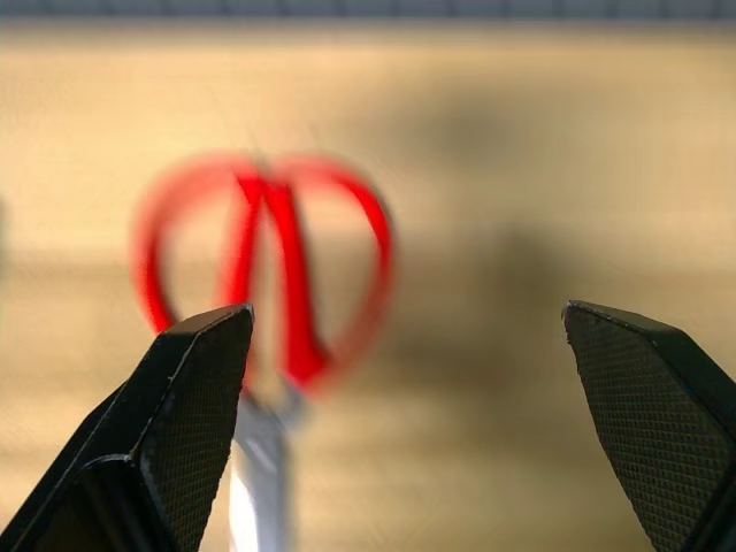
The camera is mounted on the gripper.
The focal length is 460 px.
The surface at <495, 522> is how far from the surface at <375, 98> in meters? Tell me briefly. Measured point to point, the surface at <375, 98> and the surface at <495, 522> are 0.171 metres apart.
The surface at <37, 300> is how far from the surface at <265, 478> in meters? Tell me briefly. Measured point to point, the surface at <265, 478> and the surface at <37, 300> are 0.105 metres apart.
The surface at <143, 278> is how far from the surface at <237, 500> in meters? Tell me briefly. Measured point to point, the surface at <237, 500> and the surface at <143, 278> are 0.085 metres apart.
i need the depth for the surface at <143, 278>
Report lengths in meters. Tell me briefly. The range from the camera to the surface at <143, 278> is 0.167 metres.
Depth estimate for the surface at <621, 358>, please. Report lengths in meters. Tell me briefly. Looking through the camera, the surface at <621, 358> is about 0.079 metres away.
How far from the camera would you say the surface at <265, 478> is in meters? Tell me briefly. The depth of the surface at <265, 478> is 0.145 metres.
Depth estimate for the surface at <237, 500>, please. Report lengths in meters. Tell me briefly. The distance from the camera to the surface at <237, 500> is 0.143 metres.
